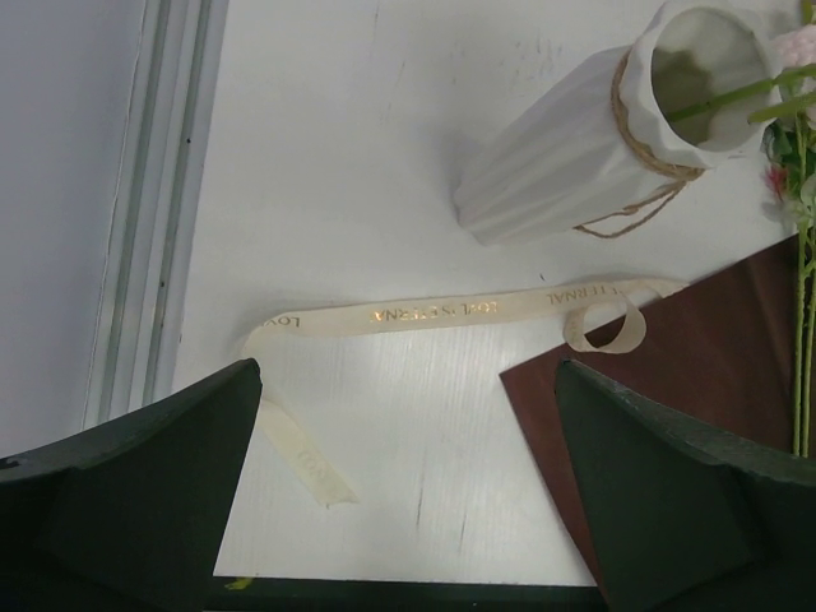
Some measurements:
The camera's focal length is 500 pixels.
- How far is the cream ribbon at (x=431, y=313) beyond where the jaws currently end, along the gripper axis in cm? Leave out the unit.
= 18.6
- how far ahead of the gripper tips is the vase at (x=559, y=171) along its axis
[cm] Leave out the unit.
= 14.3
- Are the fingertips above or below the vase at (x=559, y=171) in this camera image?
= below
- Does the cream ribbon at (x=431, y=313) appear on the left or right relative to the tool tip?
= right
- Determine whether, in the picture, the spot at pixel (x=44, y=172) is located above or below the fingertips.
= above
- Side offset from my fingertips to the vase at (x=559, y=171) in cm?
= right 7.9
